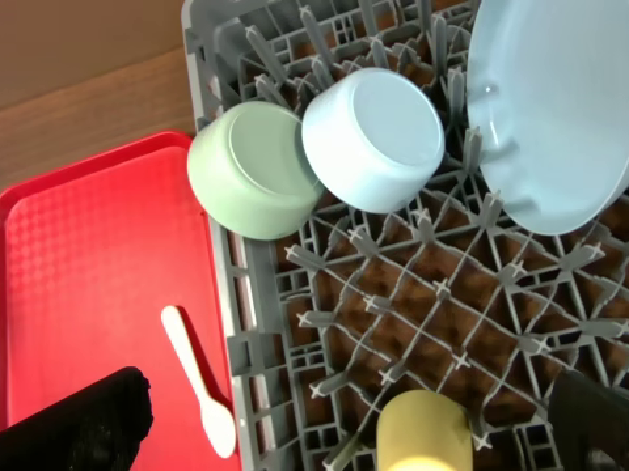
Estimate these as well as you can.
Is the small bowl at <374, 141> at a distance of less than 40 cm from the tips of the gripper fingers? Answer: yes
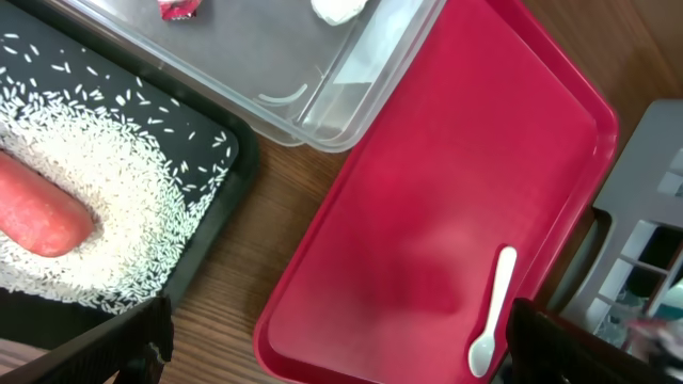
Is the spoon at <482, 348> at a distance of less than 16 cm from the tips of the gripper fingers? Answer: no
